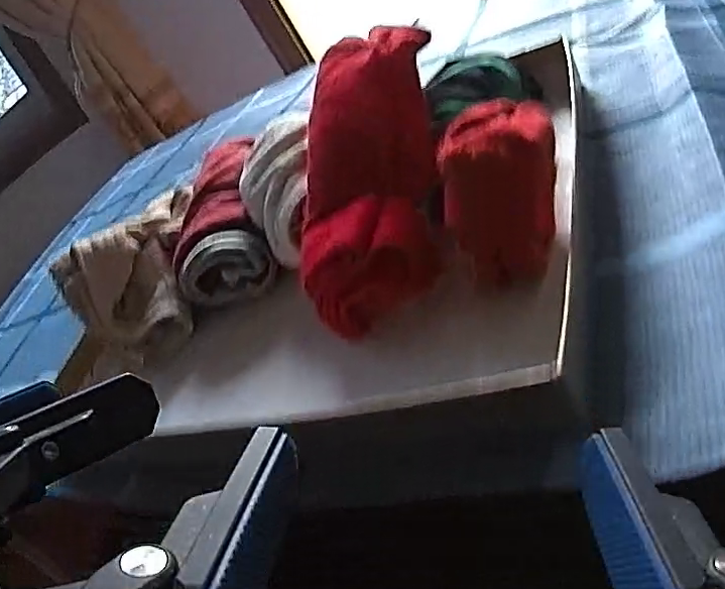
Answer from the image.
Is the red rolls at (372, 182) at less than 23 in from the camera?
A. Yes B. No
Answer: A
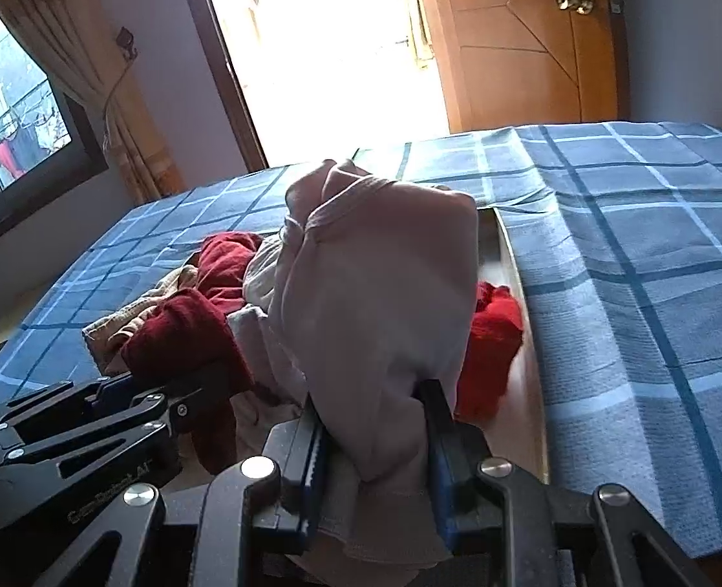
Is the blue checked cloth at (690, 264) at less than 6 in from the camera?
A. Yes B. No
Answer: B
